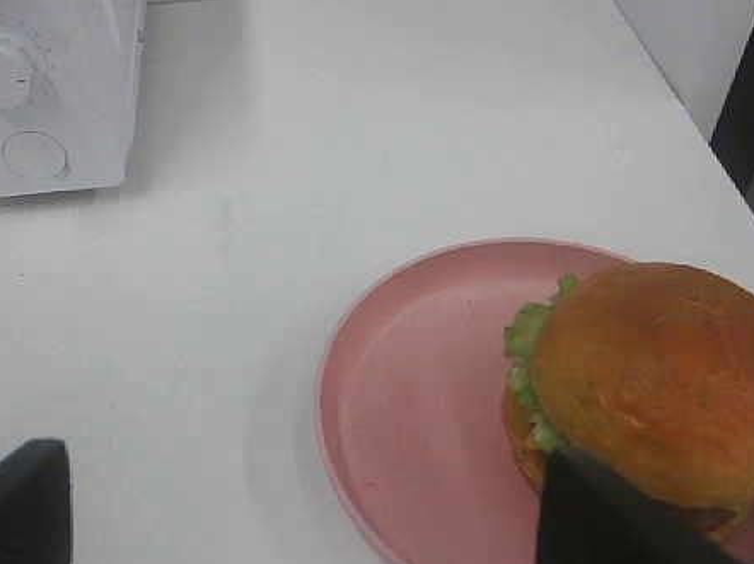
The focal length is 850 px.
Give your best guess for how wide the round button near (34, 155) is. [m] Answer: The span of the round button near (34, 155) from edge to edge is 0.034 m.
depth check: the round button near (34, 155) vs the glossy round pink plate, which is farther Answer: Of the two, the round button near (34, 155) and the glossy round pink plate, the farther is the round button.
